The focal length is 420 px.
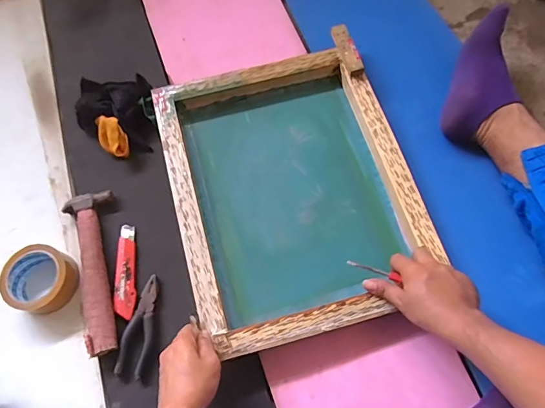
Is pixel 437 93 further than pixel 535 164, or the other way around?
pixel 437 93

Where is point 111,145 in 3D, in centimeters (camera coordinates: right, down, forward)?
(-27.8, -10.1, 72.0)

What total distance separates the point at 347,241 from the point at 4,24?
2.606ft

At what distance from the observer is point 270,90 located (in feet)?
2.480

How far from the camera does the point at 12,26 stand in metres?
0.834

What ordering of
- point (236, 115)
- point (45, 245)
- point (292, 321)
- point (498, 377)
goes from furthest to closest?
point (236, 115) → point (45, 245) → point (292, 321) → point (498, 377)

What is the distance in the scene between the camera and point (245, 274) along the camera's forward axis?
649mm

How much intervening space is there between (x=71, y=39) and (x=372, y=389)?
0.832 meters

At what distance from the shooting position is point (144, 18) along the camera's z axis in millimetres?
843

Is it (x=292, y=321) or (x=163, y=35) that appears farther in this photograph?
(x=163, y=35)

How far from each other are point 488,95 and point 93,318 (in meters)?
0.696

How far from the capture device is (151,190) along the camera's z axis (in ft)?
2.359

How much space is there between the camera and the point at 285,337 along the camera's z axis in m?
0.582

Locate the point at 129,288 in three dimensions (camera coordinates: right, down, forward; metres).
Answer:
(-0.222, 0.131, 0.648)

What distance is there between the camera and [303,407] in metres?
0.585

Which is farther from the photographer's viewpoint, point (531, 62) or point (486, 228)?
point (531, 62)

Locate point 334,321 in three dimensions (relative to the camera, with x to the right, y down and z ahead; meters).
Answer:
(0.088, 0.165, 0.590)

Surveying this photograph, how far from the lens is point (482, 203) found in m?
0.674

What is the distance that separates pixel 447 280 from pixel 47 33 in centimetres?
85.7

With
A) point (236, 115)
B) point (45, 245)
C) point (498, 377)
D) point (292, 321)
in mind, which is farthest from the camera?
point (236, 115)

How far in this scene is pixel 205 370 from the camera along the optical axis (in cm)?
50.8

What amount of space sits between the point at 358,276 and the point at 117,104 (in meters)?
0.500

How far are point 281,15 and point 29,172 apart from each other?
0.560 meters
